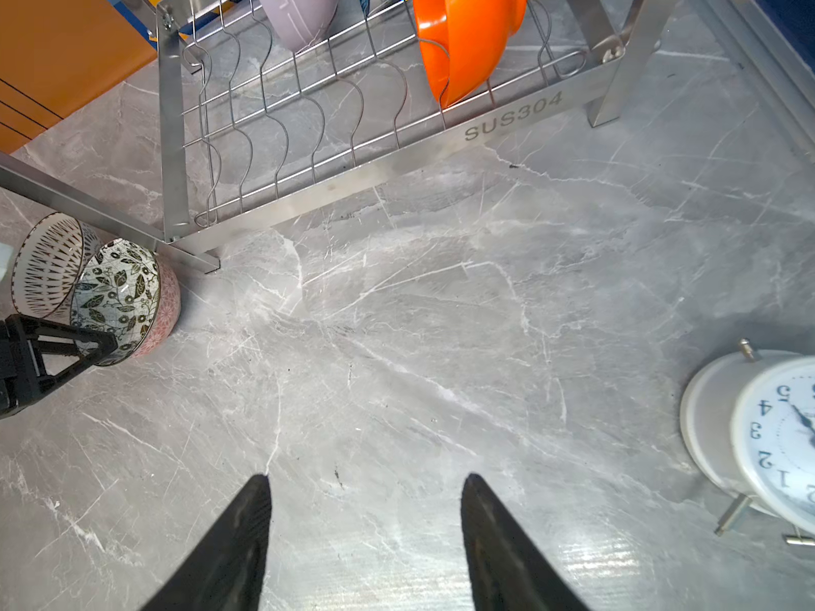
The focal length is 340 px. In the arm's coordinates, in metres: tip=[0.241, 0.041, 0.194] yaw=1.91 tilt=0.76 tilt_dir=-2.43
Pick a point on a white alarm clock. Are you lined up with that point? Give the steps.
White alarm clock: at (771, 406)
Going straight down, the gripper lands at: (446, 426)
Gap right in the picture ≈ 0.168 m
Gap up in the picture ≈ 0.020 m
Picture right, in the arm's axes = (cos(yaw), sin(yaw)) = (cos(1.91), sin(1.91)) = (-0.333, 0.943)
Picture up, in the arm's axes = (-sin(yaw), cos(yaw)) = (-0.943, -0.333)
Move = gap right * picture right + gap up * picture up = 0.168 * (-0.333, 0.943) + 0.020 * (-0.943, -0.333) = (-0.075, 0.152) m
Goal = tip + move = (0.241, 0.041) + (-0.075, 0.152) = (0.166, 0.193) m
Distance to move = sqrt((-0.075)^2 + 0.152^2) = 0.169 m
Lined up (within 0.02 m)? 0.169 >= 0.02, so no
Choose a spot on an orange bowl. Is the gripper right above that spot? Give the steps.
Orange bowl: at (473, 30)
Going straight down, the gripper lands at: (446, 426)
Gap right in the picture ≈ 0.039 m
Gap up in the picture ≈ 0.224 m
Picture right, in the arm's axes = (cos(yaw), sin(yaw)) = (cos(1.91), sin(1.91)) = (-0.333, 0.943)
Picture up, in the arm's axes = (-sin(yaw), cos(yaw)) = (-0.943, -0.333)
Move = gap right * picture right + gap up * picture up = 0.039 * (-0.333, 0.943) + 0.224 * (-0.943, -0.333) = (-0.224, -0.038) m
Goal = tip + move = (0.241, 0.041) + (-0.224, -0.038) = (0.017, 0.003) m
Distance to move = sqrt((-0.224)^2 + (-0.038)^2) = 0.227 m
Lined up (within 0.02 m)? 0.227 >= 0.02, so no
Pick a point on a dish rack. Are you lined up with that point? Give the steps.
Dish rack: at (286, 130)
Going straight down, the gripper lands at: (446, 426)
Gap right in the picture ≈ -0.157 m
Gap up in the picture ≈ 0.279 m
Picture right, in the arm's axes = (cos(yaw), sin(yaw)) = (cos(1.91), sin(1.91)) = (-0.333, 0.943)
Picture up, in the arm's axes = (-sin(yaw), cos(yaw)) = (-0.943, -0.333)
Move = gap right * picture right + gap up * picture up = -0.157 * (-0.333, 0.943) + 0.279 * (-0.943, -0.333) = (-0.211, -0.241) m
Goal = tip + move = (0.241, 0.041) + (-0.211, -0.241) = (0.030, -0.200) m
Distance to move = sqrt((-0.211)^2 + (-0.241)^2) = 0.320 m
Lined up (within 0.02 m)? 0.320 >= 0.02, so no
